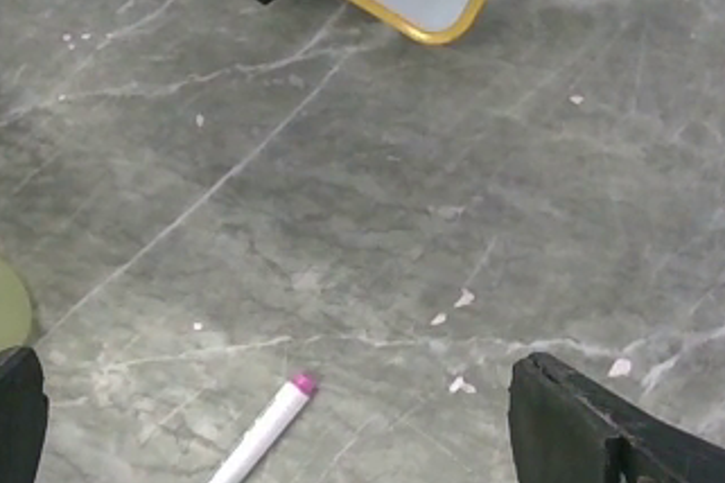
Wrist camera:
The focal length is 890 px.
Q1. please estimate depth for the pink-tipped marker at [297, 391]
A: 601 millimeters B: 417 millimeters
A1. B

